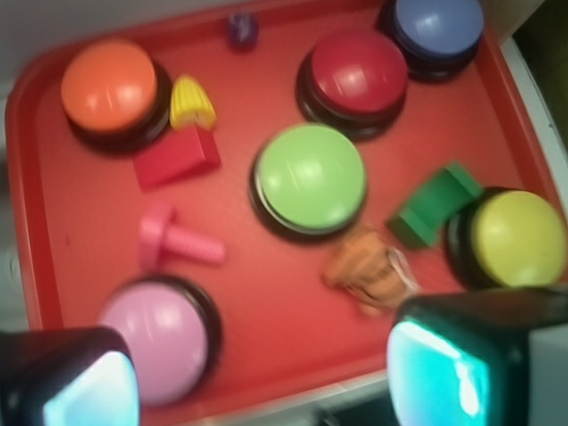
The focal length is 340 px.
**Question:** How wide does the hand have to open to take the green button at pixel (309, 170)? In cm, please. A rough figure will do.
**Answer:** 7cm

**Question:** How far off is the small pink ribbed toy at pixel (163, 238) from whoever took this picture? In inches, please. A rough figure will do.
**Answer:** 9in

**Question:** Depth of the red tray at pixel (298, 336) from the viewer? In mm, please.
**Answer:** 241mm

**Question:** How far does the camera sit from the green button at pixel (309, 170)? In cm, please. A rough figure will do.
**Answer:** 22cm

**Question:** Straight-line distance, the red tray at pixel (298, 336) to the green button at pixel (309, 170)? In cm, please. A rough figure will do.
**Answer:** 12cm

